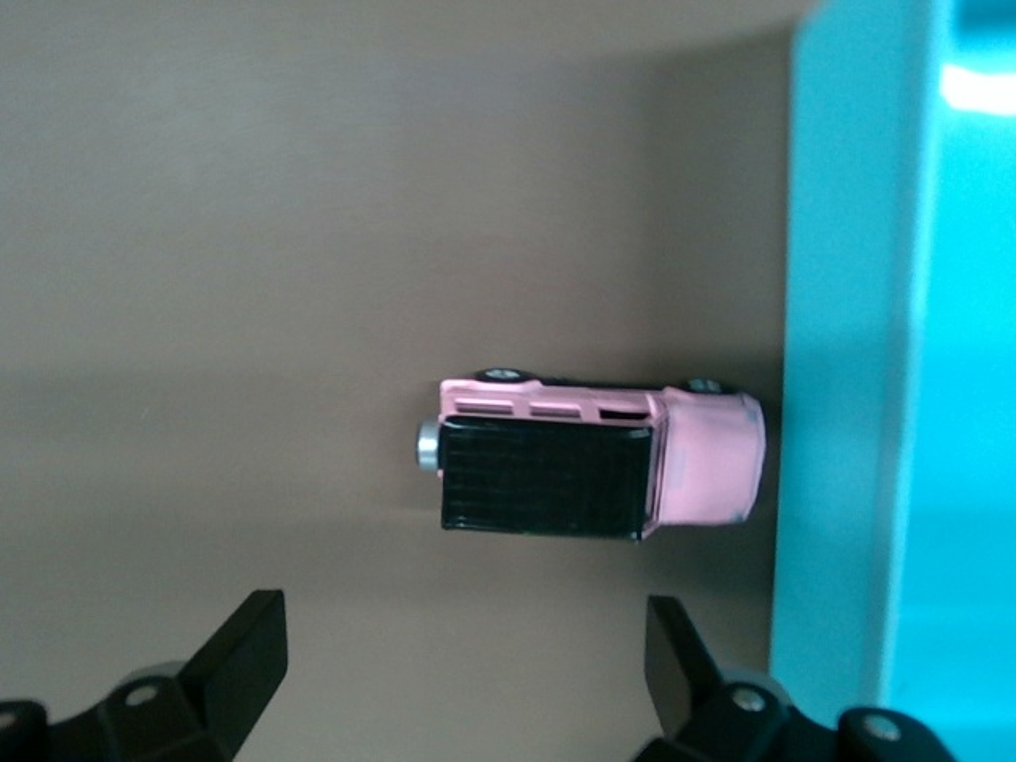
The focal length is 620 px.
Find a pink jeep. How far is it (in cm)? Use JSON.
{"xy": [534, 456], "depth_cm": 20.0}
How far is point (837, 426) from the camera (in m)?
0.187
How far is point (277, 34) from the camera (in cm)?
21.5
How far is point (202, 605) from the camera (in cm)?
27.0
